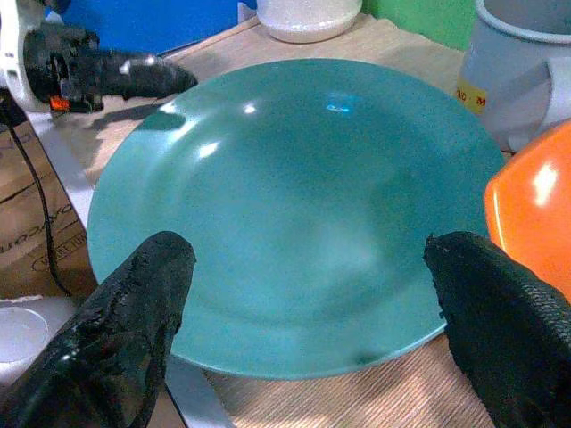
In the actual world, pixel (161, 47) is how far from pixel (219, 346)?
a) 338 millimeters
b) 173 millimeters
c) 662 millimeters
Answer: a)
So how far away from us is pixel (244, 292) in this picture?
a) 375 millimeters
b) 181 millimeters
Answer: b)
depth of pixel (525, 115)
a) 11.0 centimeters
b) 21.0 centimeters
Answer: b)
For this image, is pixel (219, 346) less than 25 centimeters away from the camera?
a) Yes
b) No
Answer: a)
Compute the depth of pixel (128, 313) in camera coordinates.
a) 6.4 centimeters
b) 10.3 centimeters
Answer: a)
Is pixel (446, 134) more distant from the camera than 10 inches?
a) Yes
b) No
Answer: b)
